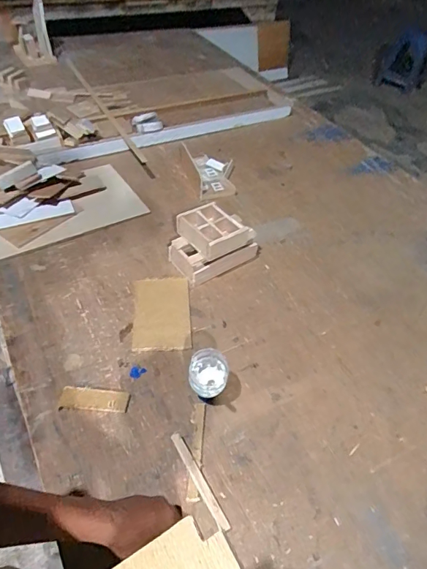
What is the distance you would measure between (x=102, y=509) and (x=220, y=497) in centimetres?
20.6

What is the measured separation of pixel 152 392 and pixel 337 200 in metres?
0.694

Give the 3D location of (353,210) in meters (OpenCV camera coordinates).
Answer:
(0.360, -0.189, 1.046)

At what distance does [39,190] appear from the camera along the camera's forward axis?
3.248ft

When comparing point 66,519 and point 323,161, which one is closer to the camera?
point 66,519

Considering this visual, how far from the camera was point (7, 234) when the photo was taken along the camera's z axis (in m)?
0.931

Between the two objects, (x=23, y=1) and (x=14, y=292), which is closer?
(x=14, y=292)

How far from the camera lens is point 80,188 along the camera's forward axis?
1.043 m

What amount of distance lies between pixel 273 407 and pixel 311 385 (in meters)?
0.087

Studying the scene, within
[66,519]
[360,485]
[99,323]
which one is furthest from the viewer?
[99,323]

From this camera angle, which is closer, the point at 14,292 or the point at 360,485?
the point at 360,485

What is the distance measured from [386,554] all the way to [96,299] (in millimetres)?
659

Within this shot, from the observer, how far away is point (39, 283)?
86.0 cm

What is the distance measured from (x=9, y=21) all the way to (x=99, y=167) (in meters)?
1.858

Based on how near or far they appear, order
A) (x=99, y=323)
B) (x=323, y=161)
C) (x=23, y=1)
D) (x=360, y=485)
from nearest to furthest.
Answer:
(x=360, y=485) → (x=99, y=323) → (x=323, y=161) → (x=23, y=1)

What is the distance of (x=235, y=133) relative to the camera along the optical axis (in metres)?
1.323

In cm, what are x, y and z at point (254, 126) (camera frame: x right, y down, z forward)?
(13.5, -52.7, 135.4)

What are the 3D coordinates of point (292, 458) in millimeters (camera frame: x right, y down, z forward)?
(128, 280, 657)

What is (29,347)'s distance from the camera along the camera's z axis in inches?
30.05

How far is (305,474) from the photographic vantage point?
0.641 m

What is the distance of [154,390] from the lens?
722mm

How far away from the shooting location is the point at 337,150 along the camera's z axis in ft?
4.175

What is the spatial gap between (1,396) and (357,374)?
1294 millimetres
